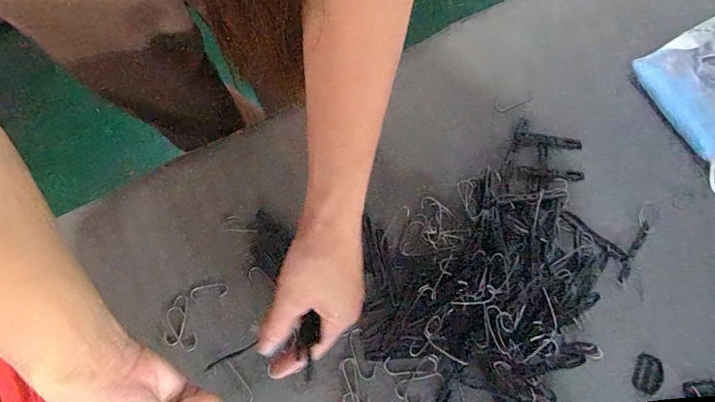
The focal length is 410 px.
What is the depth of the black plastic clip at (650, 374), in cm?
36.6
